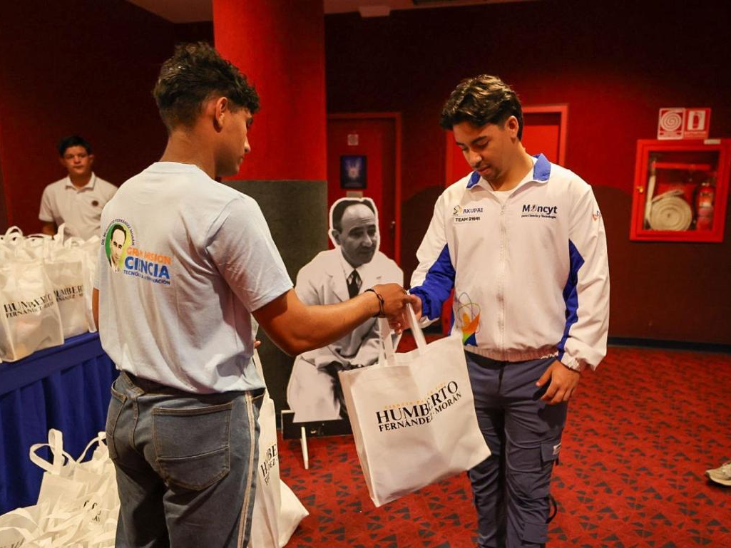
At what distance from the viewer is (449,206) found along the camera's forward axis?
1.68m

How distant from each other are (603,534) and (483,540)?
860 millimetres

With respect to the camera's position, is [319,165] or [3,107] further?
[3,107]

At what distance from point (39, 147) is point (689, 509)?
5.32 metres

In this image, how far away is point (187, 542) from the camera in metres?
1.08

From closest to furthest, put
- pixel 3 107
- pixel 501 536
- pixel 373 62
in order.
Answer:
1. pixel 501 536
2. pixel 3 107
3. pixel 373 62

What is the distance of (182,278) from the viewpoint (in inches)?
39.1

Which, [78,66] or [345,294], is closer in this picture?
[345,294]

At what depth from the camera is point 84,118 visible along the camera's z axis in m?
5.04

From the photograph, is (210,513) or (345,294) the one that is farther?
(345,294)

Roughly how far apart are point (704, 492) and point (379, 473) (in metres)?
2.10

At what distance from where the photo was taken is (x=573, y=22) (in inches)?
193

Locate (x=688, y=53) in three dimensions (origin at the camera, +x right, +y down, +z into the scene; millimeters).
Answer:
(2872, -1959, 4693)

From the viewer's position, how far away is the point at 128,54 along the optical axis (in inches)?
215

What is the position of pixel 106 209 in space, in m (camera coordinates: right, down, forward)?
(-0.54, -0.14, 1.11)

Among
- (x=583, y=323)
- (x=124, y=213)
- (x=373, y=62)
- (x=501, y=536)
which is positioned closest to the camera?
(x=124, y=213)

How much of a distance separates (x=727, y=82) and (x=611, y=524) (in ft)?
13.8

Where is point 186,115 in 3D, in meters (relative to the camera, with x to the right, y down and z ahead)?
(-0.36, -0.32, 1.06)

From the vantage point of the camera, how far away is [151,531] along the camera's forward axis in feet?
3.89

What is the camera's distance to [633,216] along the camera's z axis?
5.01 metres

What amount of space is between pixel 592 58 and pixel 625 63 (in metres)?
0.29

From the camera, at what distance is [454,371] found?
4.69 feet

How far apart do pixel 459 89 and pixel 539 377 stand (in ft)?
2.83
